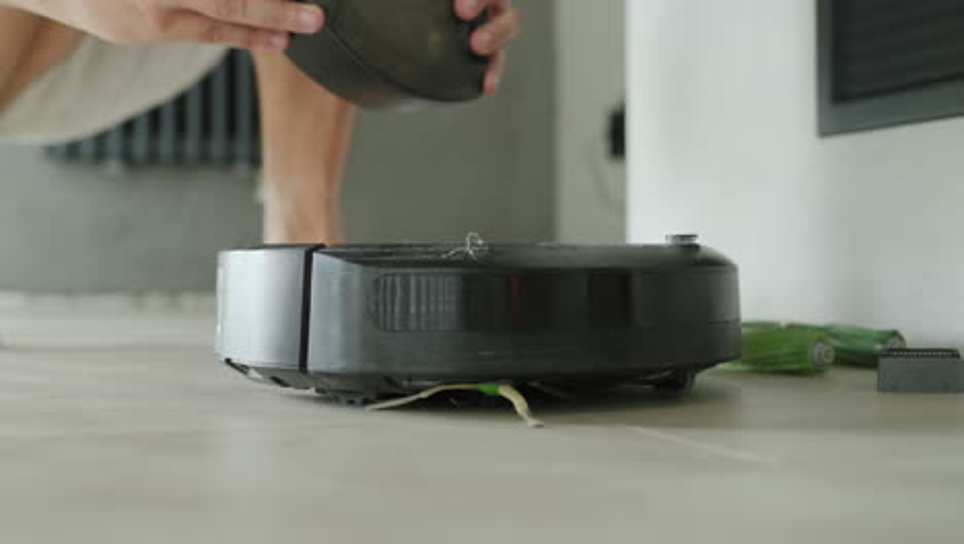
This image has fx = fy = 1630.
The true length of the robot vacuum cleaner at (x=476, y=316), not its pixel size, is thirty-four centimetres.
